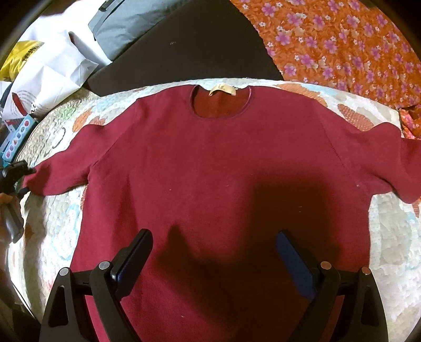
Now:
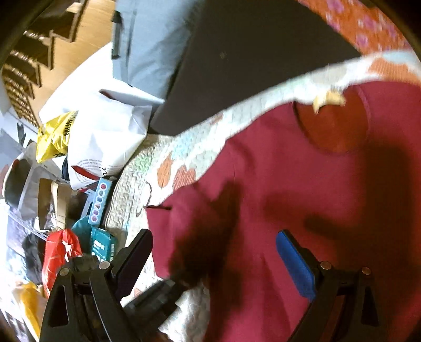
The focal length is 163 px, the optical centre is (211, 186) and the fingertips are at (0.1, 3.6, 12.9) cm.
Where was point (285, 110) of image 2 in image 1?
[187, 88]
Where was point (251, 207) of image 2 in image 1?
[133, 142]
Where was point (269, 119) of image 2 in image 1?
[173, 91]
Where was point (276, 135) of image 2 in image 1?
[172, 102]
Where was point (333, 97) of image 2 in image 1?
[227, 88]
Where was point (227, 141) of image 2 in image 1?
[137, 99]
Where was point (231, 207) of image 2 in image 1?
[119, 141]
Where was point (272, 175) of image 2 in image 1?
[156, 124]
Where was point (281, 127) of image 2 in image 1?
[178, 98]
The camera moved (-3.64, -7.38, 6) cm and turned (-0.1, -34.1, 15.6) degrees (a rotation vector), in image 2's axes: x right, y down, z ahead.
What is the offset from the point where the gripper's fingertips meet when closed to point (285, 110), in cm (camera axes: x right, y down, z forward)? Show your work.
In image 1: (187, 88)
Lens distortion: too large to triangulate
Estimated depth ≈ 18.2 cm
Right of the camera ≈ 9.7 cm
Down from the camera ≈ -10.2 cm
Offset = (right, down, depth) - fingertips = (9.7, -10.2, 18.2) - (0.1, 3.6, 12.9) = (9.6, -13.8, 5.3) cm
Between the fingers? no
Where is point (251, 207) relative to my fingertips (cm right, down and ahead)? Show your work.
In image 1: (133, 142)
Lens distortion: large, but it mostly cancels out here
Without the rotation = (133, 142) rotated by (0.1, 34.1, -15.6) degrees = (226, 154)
Disparity in y = 154 - 207 = -53 px
Pixels from centre = 154 - 186 = -32 px
Depth = (focal length * move down - pixels from centre * move ahead) / disparity = (163 * (-7.38) - (-32) * 6) / (-53) = (-1202.94 - (-192)) / (-53) = -1010.94 / (-53) = 19.1 cm
Right of the camera = (x - centre x) * depth / focal length = (251 - 211) * 19.1 / 163 = 4.7 cm
Down from the camera = (y - centre y) * depth / focal length = (207 - 186) * 19.1 / 163 = 2.5 cm
Offset = (right, down, depth) - fingertips = (4.7, 2.5, 19.1) - (0.1, 3.6, 12.9) = (4.6, -1.1, 6.2) cm
Between the fingers? no
